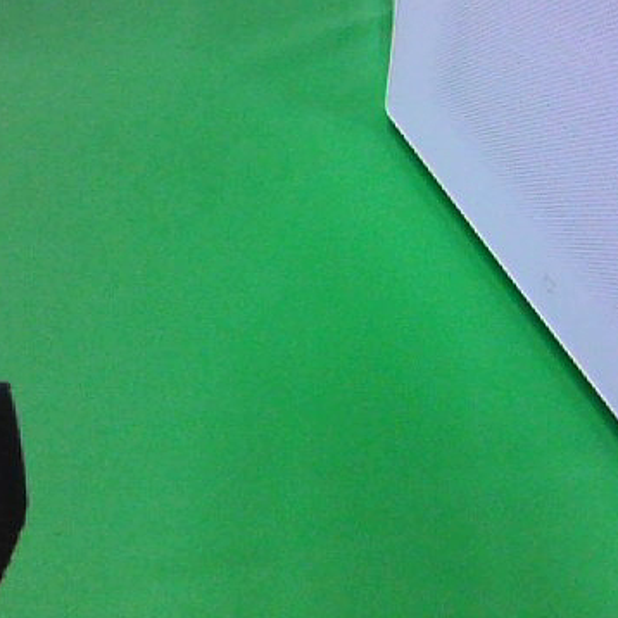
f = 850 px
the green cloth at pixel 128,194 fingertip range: 402 millimeters
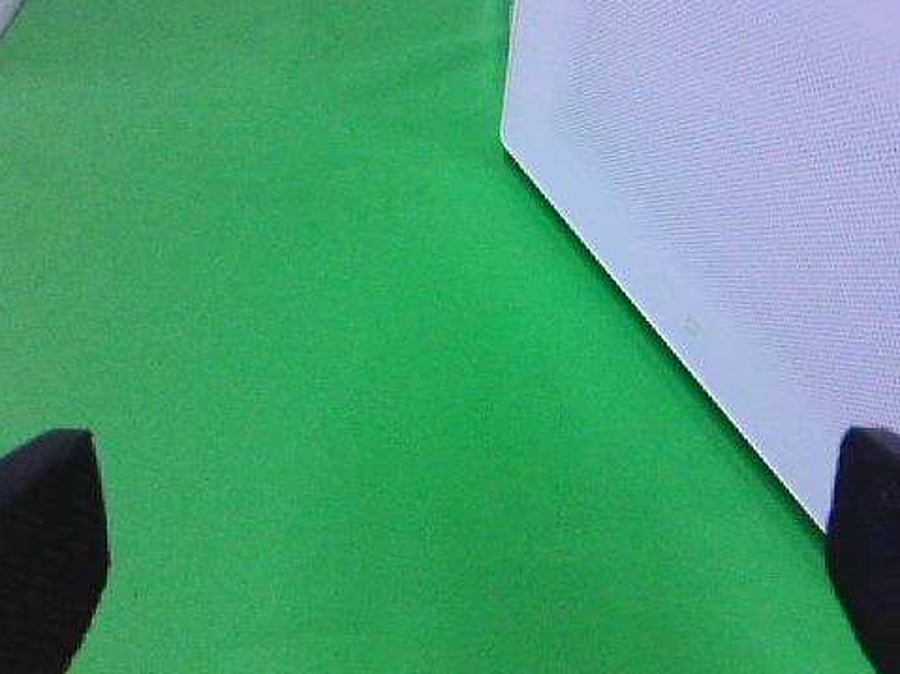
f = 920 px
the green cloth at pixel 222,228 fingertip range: 372 millimeters
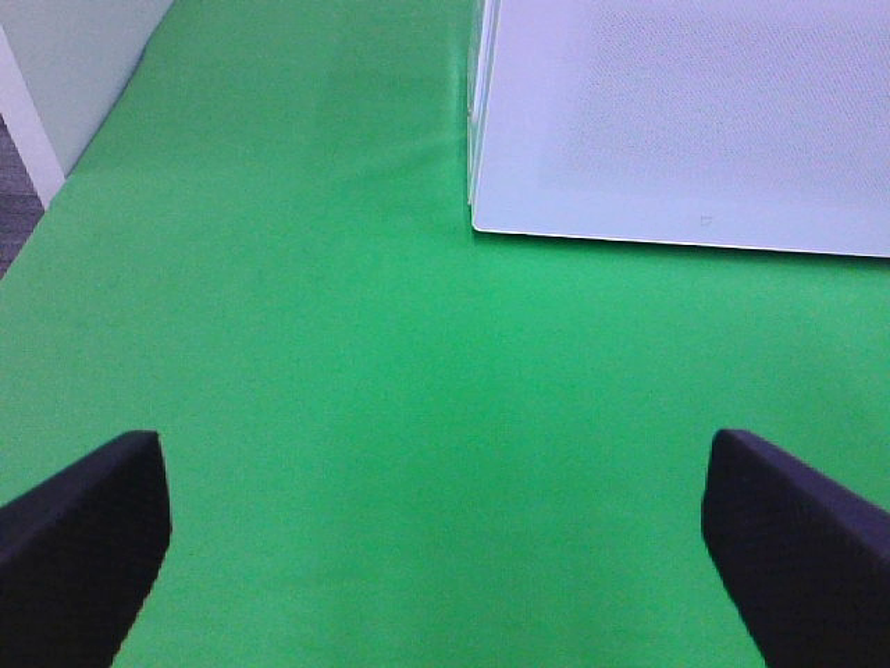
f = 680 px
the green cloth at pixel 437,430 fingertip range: 279 millimeters
